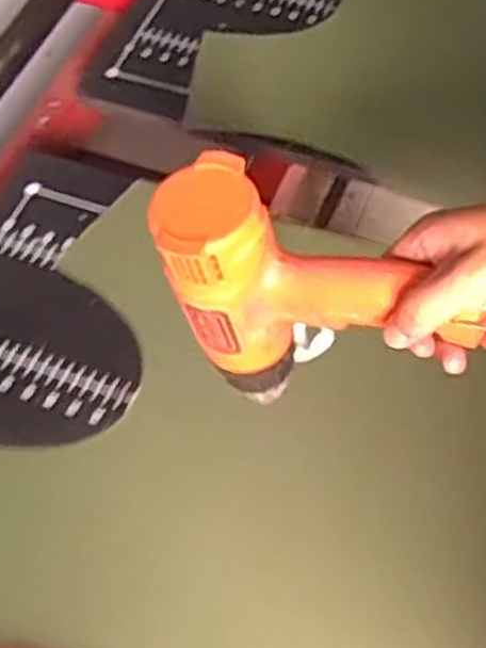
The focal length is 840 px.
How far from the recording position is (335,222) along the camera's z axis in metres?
0.747

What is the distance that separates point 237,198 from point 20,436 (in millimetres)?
291

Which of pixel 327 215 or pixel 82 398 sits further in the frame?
pixel 327 215

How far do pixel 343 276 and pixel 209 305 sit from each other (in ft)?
0.255

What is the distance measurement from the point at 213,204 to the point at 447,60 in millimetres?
547

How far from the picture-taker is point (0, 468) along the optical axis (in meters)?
0.619

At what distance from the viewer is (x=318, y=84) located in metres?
0.868

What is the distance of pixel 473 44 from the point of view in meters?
0.892

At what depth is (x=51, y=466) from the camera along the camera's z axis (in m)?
0.617

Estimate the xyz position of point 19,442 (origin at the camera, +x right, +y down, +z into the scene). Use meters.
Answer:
(-0.167, 0.089, 0.632)

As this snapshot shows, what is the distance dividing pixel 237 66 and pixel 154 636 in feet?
1.803

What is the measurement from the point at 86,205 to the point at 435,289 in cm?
42.1

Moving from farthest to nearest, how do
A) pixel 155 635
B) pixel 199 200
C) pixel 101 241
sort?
1. pixel 101 241
2. pixel 155 635
3. pixel 199 200

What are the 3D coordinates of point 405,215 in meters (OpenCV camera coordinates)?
(0.144, -0.096, 0.741)

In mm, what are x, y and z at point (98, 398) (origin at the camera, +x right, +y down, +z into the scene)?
(-111, 57, 648)

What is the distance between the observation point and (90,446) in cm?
62.5

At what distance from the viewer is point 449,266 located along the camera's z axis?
407mm

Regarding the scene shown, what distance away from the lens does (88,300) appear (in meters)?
0.694

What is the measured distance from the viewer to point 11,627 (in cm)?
55.6

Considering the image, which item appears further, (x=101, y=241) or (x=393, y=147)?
(x=393, y=147)

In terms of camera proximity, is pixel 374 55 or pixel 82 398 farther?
pixel 374 55

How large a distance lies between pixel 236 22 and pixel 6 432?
1.567 feet

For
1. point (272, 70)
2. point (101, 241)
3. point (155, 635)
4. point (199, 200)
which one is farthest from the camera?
point (272, 70)
